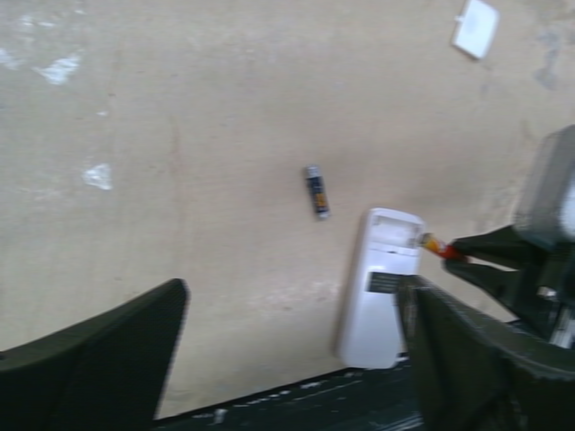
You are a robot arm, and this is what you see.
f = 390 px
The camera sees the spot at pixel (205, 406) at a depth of 29.7 cm.
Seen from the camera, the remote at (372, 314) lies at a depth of 31.1 cm.
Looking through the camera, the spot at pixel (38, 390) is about 7.1 cm away.
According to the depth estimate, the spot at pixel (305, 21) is 29.7 cm from the camera.
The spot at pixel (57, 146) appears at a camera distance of 25.7 cm.
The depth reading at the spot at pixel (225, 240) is 29.2 cm.
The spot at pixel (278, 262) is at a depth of 30.5 cm.
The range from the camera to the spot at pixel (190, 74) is 27.7 cm.
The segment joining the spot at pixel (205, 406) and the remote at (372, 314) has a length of 14.8 cm.
